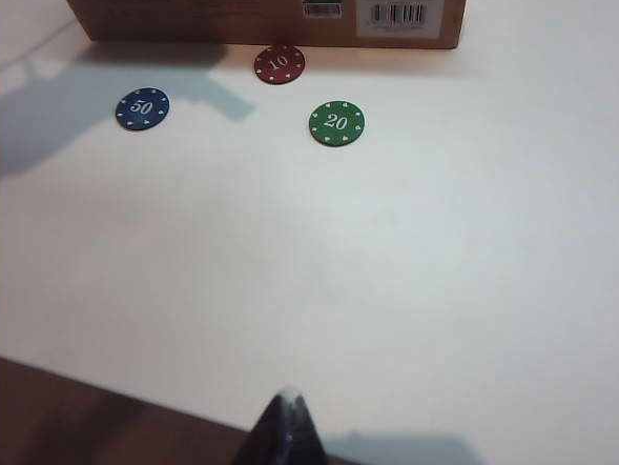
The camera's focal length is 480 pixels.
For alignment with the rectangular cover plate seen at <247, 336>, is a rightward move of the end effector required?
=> No rectangular cover plate in this image
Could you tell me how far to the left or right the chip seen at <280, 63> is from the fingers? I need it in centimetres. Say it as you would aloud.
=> Left four centimetres
